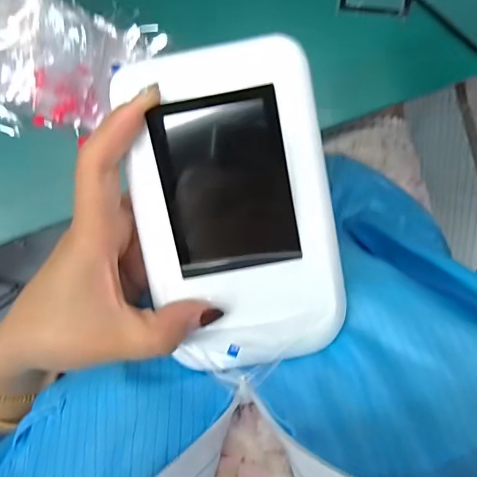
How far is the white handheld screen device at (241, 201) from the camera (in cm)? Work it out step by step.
Edges: (205, 46), (264, 363)
Actual size ≈ 15.2 cm
Size in pixels = sqrt((264 - 205)^2 + (363 - 46)^2) = 322 px
Focal length ≈ 450 px
Depth = focal length * actual size / size in pixels = 450 * 15.2 / 322 = 21.2 cm
